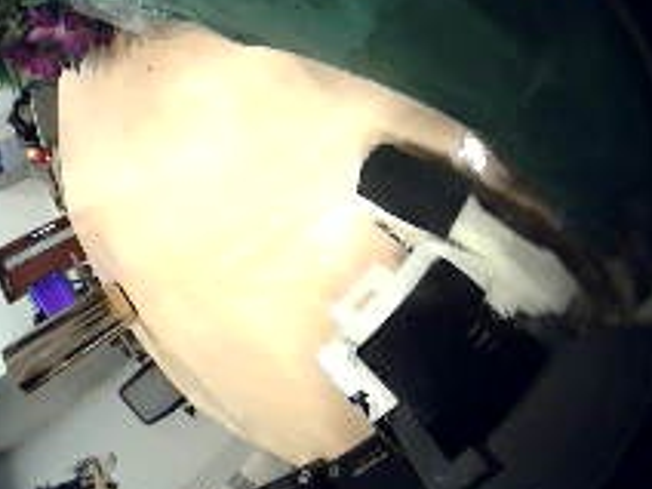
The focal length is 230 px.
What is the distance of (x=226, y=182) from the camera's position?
0.09 m

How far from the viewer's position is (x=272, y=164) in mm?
77

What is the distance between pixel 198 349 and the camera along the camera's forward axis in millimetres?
220

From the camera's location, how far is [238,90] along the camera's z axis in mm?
67

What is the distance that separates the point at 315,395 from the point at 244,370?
73 millimetres

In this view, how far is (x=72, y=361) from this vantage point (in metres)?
0.23

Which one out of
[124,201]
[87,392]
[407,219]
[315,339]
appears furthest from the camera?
[87,392]

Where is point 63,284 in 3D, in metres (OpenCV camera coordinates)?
(-1.967, 0.379, 1.039)

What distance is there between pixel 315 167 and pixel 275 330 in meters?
0.09

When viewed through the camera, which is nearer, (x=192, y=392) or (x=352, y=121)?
(x=352, y=121)

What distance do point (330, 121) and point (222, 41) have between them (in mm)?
51

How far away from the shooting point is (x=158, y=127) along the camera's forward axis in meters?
0.09

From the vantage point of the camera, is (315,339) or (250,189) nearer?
(250,189)

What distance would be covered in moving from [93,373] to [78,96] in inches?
107.57

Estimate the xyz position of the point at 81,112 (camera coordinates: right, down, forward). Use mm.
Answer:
(-238, -135, 125)

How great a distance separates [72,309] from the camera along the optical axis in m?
0.24

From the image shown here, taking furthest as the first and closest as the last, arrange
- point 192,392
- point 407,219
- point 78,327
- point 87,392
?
1. point 87,392
2. point 192,392
3. point 78,327
4. point 407,219

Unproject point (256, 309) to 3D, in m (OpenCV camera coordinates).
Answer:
(-0.037, 0.037, 0.123)

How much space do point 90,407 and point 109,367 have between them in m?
0.47

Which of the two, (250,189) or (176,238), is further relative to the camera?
(176,238)

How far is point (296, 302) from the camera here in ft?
0.35

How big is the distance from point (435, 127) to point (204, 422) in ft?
8.02

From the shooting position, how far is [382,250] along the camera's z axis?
7.7cm
